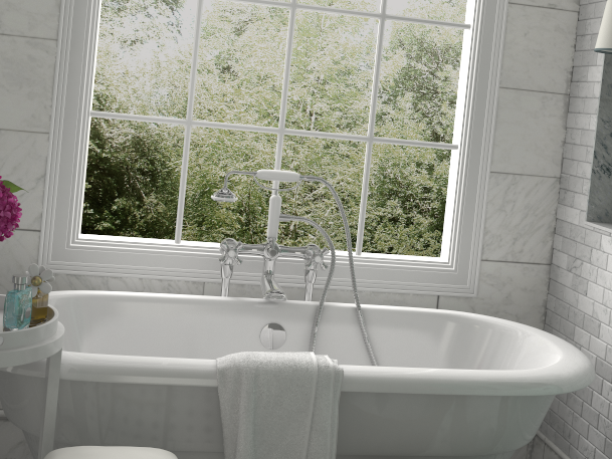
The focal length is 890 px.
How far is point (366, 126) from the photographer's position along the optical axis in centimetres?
890

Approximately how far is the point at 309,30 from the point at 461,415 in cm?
635

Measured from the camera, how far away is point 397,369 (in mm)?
2770

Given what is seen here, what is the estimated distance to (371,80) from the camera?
348 inches

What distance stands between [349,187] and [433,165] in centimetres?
91

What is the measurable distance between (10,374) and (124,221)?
6.04 m

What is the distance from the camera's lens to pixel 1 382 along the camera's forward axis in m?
2.77

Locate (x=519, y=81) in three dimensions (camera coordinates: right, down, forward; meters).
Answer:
(0.92, -0.64, 3.78)

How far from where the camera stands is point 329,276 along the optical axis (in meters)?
3.52

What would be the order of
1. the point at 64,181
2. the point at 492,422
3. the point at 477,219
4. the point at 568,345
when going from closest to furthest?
1. the point at 492,422
2. the point at 568,345
3. the point at 64,181
4. the point at 477,219

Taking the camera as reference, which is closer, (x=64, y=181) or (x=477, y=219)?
(x=64, y=181)

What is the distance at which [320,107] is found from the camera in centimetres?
879

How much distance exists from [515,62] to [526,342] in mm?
1198

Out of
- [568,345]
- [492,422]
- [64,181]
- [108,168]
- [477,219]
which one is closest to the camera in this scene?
[492,422]

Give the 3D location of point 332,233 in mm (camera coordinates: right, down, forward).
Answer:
(264, 36, 9019)

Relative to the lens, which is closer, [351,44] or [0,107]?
[0,107]

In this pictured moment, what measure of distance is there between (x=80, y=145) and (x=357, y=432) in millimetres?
1586

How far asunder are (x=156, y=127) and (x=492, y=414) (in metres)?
6.25

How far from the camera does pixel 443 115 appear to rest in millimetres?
9004

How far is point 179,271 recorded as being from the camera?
12.0ft

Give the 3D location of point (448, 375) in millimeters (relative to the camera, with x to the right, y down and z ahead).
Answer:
(436, 441, 2769)

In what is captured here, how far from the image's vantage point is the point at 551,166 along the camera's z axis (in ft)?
12.7

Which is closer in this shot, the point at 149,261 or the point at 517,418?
the point at 517,418
